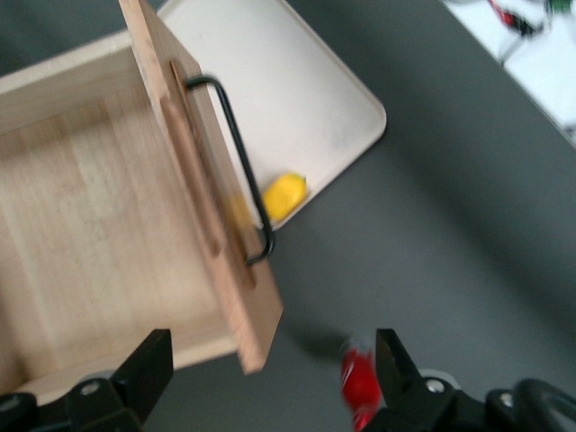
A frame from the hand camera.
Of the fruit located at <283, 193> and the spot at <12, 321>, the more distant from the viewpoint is the fruit located at <283, 193>.
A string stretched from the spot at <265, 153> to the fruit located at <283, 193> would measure 8.4 centimetres.
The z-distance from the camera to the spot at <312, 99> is 53.8 centimetres.
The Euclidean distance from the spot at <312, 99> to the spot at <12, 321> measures 47.4 centimetres.
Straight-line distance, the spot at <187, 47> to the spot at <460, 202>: 49.2 centimetres.
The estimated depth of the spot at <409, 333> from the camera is 55.4 centimetres.
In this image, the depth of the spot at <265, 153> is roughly 55.2 centimetres.
